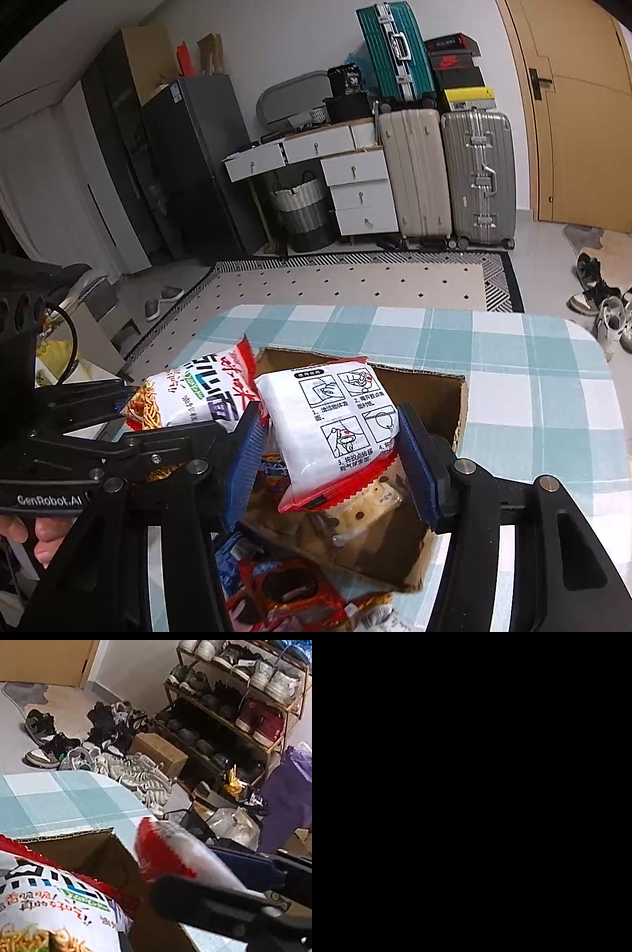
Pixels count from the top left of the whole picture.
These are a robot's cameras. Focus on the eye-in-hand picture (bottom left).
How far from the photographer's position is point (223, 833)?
1087 mm

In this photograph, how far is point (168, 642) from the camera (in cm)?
206.0

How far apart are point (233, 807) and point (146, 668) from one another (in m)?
1.364

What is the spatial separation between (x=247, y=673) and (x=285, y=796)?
0.551 metres

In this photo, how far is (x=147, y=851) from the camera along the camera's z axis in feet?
0.465

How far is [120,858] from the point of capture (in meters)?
0.272

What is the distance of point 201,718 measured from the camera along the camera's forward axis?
180.3 centimetres

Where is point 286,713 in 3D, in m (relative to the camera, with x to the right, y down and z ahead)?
(0.616, -0.384, 1.426)

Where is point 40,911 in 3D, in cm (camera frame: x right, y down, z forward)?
(-3.3, 3.4, 8.8)

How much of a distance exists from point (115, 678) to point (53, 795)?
213.6cm

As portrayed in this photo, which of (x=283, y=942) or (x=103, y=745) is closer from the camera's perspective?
(x=283, y=942)

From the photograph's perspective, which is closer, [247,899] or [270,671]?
[247,899]

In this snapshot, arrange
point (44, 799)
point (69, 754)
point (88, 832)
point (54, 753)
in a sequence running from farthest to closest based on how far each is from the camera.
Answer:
point (54, 753)
point (69, 754)
point (44, 799)
point (88, 832)

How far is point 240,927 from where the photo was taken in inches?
4.52

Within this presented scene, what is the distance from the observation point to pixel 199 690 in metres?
1.652

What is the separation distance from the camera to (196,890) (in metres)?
0.127

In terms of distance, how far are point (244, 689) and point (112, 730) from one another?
28.47 inches
